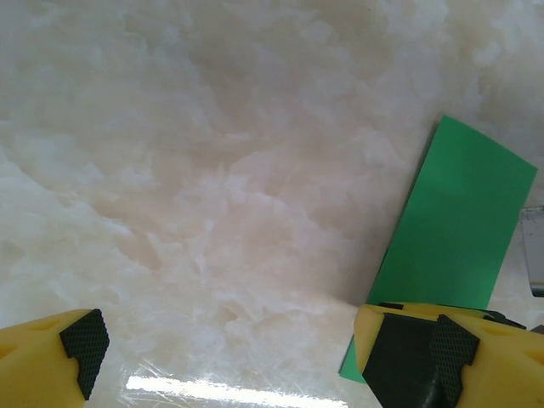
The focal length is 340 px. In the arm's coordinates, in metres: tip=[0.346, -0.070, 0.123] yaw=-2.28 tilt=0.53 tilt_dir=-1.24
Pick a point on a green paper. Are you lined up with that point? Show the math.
Green paper: at (444, 255)
Spot straight below the gripper: (215, 263)
Error right in the image ~ 0.165 m
Error up in the image ~ -0.001 m
Image right, in the arm's axes = (cos(yaw), sin(yaw)) = (cos(-2.28), sin(-2.28)) = (-0.651, -0.759)
Image up, in the arm's axes = (-sin(yaw), cos(yaw)) = (0.759, -0.651)
Move = error right * image right + error up * image up = 0.165 * (-0.651, -0.759) + (-0.001) * (0.759, -0.651) = (-0.108, -0.125) m
Goal = tip + move = (0.346, -0.070) + (-0.108, -0.125) = (0.238, -0.195) m
Distance to move = sqrt((-0.108)**2 + (-0.125)**2) = 0.165 m
Lined up (within 0.02 m)? 0.165 >= 0.02, so no
